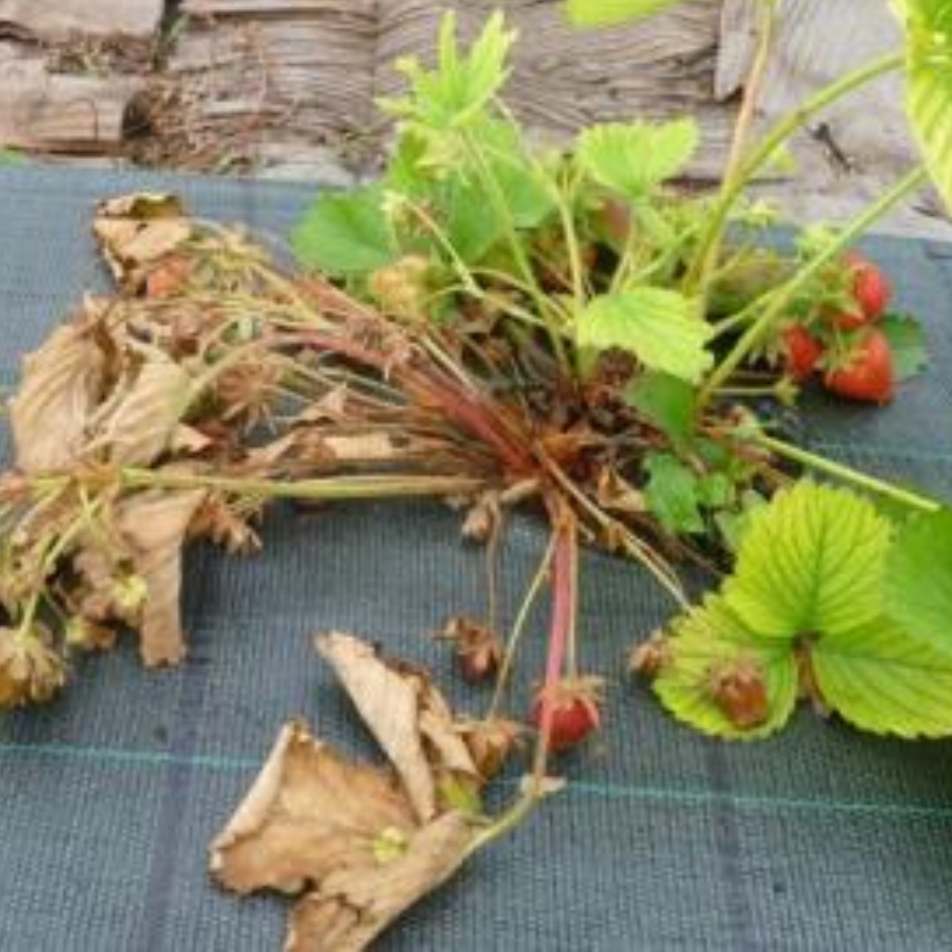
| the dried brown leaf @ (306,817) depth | 0.767m |
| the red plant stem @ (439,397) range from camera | 0.880m |
